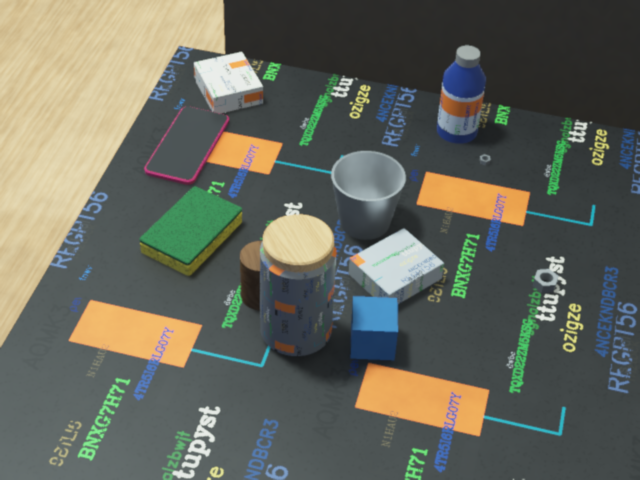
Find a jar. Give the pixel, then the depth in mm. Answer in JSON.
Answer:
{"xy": [297, 284], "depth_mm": 1239}

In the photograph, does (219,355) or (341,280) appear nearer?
(219,355)

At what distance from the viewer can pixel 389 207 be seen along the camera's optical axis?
1.422 m

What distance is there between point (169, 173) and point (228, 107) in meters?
0.152

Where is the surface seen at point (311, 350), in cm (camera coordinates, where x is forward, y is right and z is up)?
(132.2, -0.9, -12.3)

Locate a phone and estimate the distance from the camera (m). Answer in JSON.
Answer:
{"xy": [187, 145], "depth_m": 1.563}

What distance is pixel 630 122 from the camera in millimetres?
1903

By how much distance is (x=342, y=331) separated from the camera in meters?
1.358

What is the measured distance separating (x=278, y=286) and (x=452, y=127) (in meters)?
0.442

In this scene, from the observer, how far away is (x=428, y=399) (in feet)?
4.244

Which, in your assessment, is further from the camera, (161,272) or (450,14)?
(450,14)

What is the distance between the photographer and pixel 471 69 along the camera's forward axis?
1525 mm

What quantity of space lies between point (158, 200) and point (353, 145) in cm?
27.3

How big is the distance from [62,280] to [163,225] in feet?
0.446

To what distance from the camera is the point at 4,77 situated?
8.793 ft

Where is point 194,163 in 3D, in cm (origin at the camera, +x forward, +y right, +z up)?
(153.9, -16.2, 9.9)

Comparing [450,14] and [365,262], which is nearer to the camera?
[365,262]

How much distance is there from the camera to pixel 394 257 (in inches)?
55.25

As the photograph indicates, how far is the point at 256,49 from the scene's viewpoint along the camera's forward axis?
1997mm
